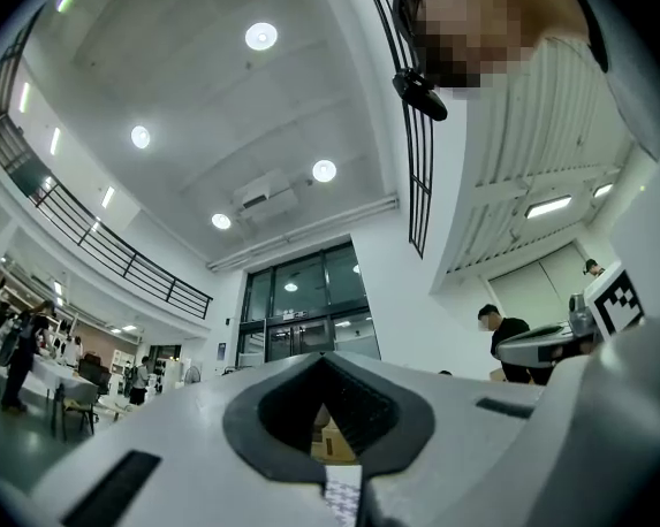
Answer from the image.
Tell me the distance between the camera and point column 234, row 351. Use feet. Answer in JSON.
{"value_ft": 12.5}
Tell me the distance between the camera and point column 341, row 281. Use feet. Answer in JSON.
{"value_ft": 14.4}
Tell me the distance between the camera and point column 205, row 119. Use feet. Answer in JSON.
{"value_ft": 8.3}
